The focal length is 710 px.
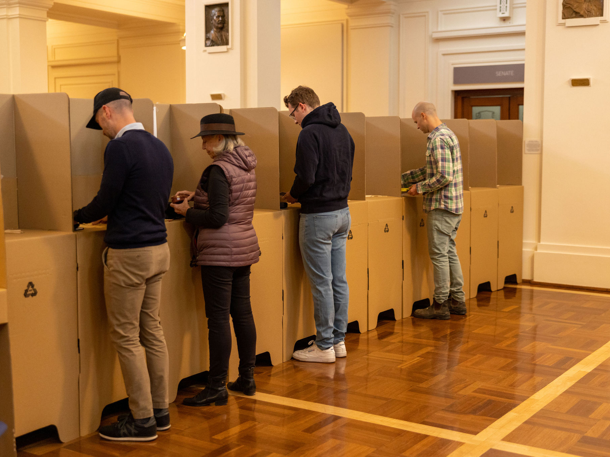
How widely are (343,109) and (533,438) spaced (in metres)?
8.32

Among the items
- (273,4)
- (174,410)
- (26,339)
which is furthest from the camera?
(273,4)

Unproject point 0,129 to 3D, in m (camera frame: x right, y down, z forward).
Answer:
(-1.29, -0.42, 2.99)

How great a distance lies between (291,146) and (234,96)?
12.8 feet

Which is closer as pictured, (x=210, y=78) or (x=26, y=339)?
(x=26, y=339)

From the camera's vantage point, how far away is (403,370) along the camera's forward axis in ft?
12.7

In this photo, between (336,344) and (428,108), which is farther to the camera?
(428,108)

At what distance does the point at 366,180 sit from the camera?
17.1 feet

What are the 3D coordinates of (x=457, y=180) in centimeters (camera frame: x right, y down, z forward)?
(107, -34, 495)

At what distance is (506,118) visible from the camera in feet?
33.3

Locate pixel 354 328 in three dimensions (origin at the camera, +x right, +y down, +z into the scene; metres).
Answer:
(0.34, 0.68, 4.79)

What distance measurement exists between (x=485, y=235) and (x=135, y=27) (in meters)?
7.77

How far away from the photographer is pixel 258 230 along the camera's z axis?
3775 millimetres

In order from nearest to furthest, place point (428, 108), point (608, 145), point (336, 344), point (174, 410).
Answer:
point (174, 410) → point (336, 344) → point (428, 108) → point (608, 145)

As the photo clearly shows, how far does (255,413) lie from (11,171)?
5.00ft

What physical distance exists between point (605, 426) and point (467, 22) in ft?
25.5

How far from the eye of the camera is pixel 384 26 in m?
10.2

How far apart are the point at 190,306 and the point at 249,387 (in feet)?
1.60

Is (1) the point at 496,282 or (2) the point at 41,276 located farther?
(1) the point at 496,282

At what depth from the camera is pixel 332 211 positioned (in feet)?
12.9

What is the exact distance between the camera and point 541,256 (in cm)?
645

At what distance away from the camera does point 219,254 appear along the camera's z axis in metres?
3.25

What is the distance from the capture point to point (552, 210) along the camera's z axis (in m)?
6.41
